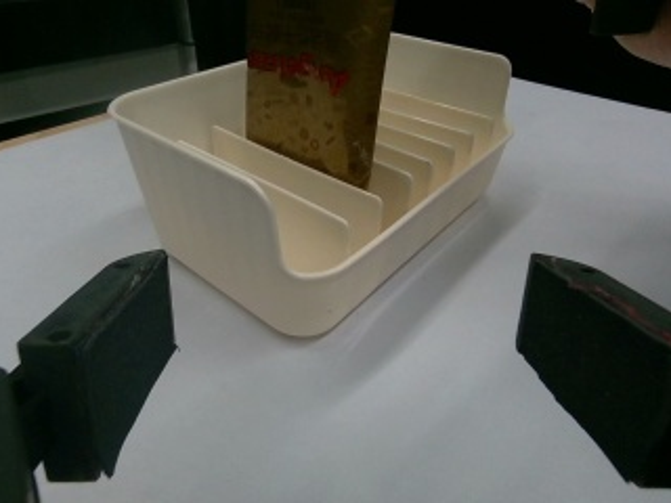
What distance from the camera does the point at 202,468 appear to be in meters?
0.176

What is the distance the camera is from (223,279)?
0.782 feet

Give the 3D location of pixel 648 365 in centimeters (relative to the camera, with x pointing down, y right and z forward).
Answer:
(1.6, 4.5, 6.8)

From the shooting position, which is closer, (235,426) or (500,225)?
(235,426)

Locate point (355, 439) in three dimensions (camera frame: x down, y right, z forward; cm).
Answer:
(7.9, 0.8, 19.1)

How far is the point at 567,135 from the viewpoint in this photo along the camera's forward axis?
0.448 meters

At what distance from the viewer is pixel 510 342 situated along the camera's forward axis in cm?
23.8

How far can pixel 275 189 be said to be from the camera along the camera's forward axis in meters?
0.227

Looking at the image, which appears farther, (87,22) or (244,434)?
(87,22)

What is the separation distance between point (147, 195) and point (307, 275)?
110 mm

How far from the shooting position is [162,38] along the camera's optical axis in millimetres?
1737

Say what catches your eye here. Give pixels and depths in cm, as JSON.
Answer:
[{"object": "tray", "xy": [204, 204], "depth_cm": 20.8}]

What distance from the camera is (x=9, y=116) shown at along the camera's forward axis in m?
1.402

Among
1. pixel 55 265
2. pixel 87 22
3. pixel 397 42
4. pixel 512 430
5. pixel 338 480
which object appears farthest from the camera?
pixel 87 22

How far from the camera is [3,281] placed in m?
0.254

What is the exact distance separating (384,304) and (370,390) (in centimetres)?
5.7

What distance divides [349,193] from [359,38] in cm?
7.4

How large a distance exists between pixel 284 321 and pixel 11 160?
309mm
